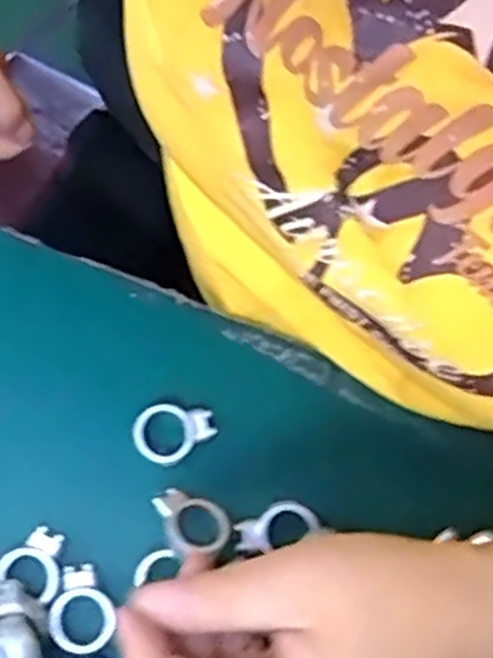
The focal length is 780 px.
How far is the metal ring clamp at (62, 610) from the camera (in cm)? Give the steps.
Edges: (84, 565), (84, 654)
True span ≈ 3.7 cm
Span in the image = 654 − 565 = 89 px
Distance = focal length × true span / span in the image = 780 × 3.7 / 89 = 32.4 cm
